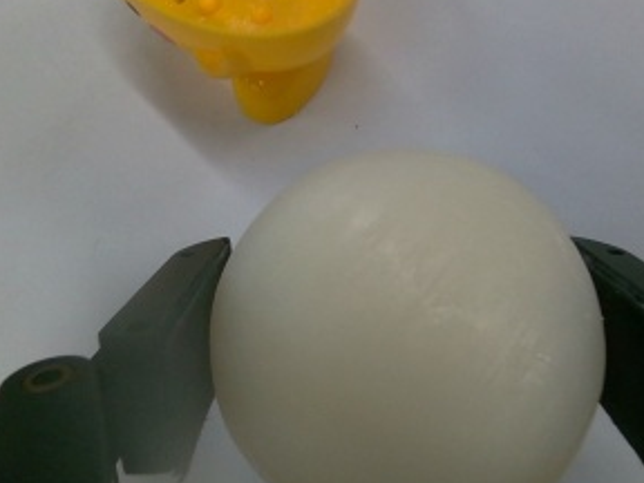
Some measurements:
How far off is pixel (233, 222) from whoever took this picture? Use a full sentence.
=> The camera depth at pixel (233, 222) is 6.9 inches.
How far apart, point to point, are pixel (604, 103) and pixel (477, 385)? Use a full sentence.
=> Measured in 3D, the distance from pixel (604, 103) to pixel (477, 385) is 5.8 inches.
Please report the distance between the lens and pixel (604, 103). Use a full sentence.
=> The image puts pixel (604, 103) at a depth of 6.5 inches.
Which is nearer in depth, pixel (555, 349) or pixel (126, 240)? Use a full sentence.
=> Depth-wise, of pixel (555, 349) and pixel (126, 240), the nearer is pixel (555, 349).
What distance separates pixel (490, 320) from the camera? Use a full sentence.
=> Pixel (490, 320) lies at roughly 2.6 inches from the camera.
